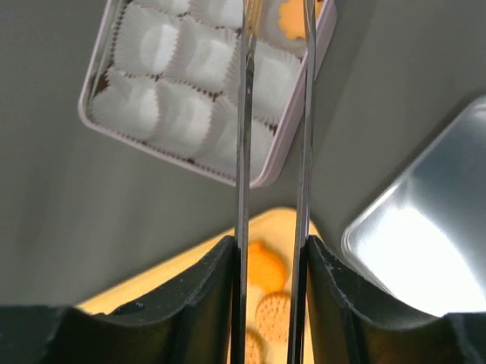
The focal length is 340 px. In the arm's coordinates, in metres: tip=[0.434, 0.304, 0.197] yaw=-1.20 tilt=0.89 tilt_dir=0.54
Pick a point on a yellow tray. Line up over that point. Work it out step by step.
Yellow tray: at (272, 228)
Where the gripper would land: (309, 218)
Error right in the picture ≈ -0.035 m
Error up in the picture ≈ -0.010 m
Picture right, in the arm's axes = (cos(yaw), sin(yaw)) = (cos(-1.20), sin(-1.20)) = (0.362, -0.932)
Picture up, in the arm's axes = (-sin(yaw), cos(yaw)) = (0.932, 0.362)
Move = error right × picture right + error up × picture up = -0.035 × (0.362, -0.932) + (-0.010) × (0.932, 0.362) = (-0.022, 0.029) m
New position = tip + move = (0.434, 0.304) + (-0.022, 0.029) = (0.412, 0.333) m
Length of the move = √((-0.022)² + 0.029²) = 0.036 m
Lined up already (within 0.02 m)? 0.036 ≥ 0.02, so no
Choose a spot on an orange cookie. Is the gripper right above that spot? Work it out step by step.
Orange cookie: at (274, 306)
Where the gripper would land: (309, 218)
Error right in the picture ≈ -0.031 m
Error up in the picture ≈ -0.083 m
Picture right, in the arm's axes = (cos(yaw), sin(yaw)) = (cos(-1.20), sin(-1.20)) = (0.362, -0.932)
Picture up, in the arm's axes = (-sin(yaw), cos(yaw)) = (0.932, 0.362)
Move = error right × picture right + error up × picture up = -0.031 × (0.362, -0.932) + (-0.083) × (0.932, 0.362) = (-0.089, -0.001) m
New position = tip + move = (0.434, 0.304) + (-0.089, -0.001) = (0.345, 0.303) m
Length of the move = √((-0.089)² + (-0.001)²) = 0.089 m
Lined up (within 0.02 m)? 0.089 ≥ 0.02, so no
